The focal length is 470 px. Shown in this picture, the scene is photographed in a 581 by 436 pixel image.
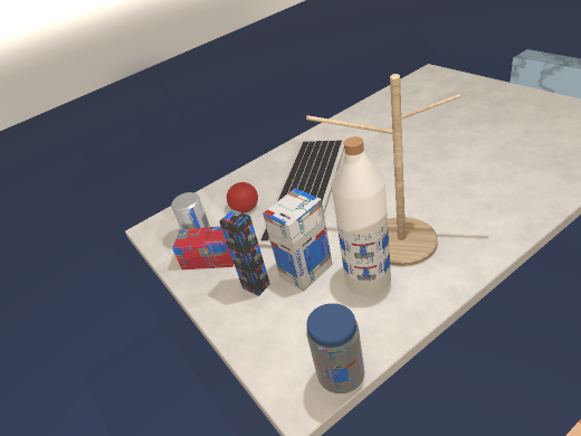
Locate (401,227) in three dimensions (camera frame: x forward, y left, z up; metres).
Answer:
(0.954, -0.222, -0.019)

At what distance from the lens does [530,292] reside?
1.964 metres

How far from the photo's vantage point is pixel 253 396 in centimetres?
78.0

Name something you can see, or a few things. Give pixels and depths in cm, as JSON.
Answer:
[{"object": "box", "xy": [298, 238], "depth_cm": 85.9}, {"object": "jar", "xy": [335, 348], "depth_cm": 67.8}, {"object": "can", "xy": [189, 211], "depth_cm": 101.7}]

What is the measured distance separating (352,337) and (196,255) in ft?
1.465

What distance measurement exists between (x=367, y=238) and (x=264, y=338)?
263 mm

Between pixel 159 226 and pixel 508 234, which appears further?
pixel 159 226

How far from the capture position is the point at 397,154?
2.780 ft

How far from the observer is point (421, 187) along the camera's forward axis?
1.121 meters

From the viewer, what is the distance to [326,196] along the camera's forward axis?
1135mm

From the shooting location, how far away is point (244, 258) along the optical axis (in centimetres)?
88.1

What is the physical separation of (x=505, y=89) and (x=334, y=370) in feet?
3.526

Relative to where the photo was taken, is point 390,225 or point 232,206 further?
point 232,206

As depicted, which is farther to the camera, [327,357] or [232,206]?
[232,206]

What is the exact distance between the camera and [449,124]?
1310 mm

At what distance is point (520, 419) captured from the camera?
1.585 metres

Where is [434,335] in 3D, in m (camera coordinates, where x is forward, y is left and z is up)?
(0.828, -0.247, -0.204)

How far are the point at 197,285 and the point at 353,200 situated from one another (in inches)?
16.56
